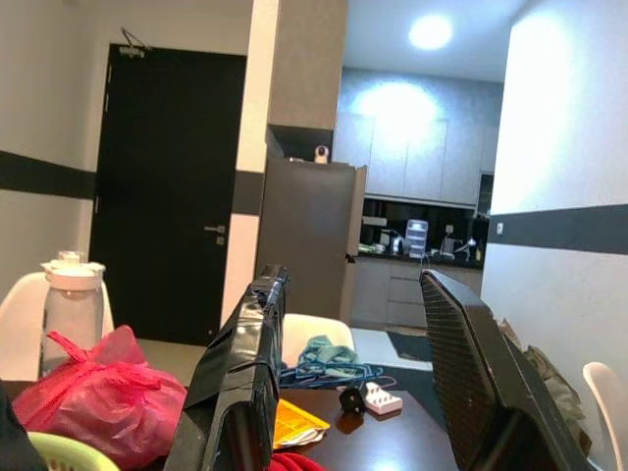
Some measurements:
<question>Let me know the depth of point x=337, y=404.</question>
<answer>Approximately 0.681 metres</answer>
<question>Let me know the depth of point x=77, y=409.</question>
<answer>Approximately 0.426 metres</answer>
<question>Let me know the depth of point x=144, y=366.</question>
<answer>Approximately 0.532 metres</answer>
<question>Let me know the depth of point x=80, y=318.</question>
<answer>Approximately 0.537 metres</answer>
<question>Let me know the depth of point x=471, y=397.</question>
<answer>Approximately 0.072 metres</answer>
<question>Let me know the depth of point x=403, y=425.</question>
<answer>Approximately 0.631 metres</answer>
